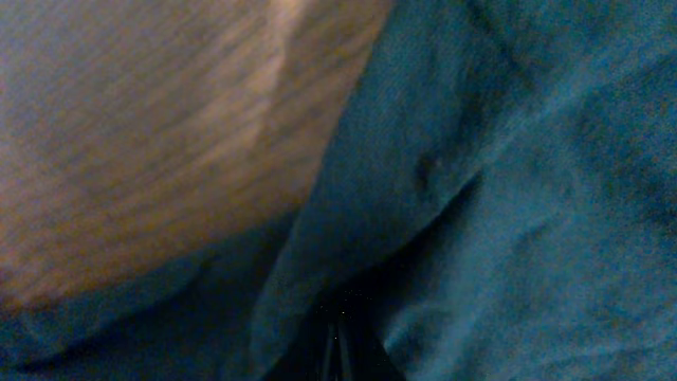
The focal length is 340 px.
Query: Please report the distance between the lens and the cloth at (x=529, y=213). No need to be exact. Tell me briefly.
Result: Roughly 7 centimeters.
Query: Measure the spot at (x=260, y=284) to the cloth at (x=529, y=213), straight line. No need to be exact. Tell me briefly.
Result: approx 7 centimeters
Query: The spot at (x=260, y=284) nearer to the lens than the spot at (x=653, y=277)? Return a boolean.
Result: false
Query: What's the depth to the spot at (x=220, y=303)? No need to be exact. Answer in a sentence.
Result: I'd estimate 11 centimeters.
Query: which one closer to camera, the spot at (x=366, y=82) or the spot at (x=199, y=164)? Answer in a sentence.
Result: That's the spot at (x=366, y=82).
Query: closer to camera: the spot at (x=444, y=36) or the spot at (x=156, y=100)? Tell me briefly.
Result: Going with the spot at (x=444, y=36).
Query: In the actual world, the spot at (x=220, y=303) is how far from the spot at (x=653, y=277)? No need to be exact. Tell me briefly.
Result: Somewhere around 11 centimeters.
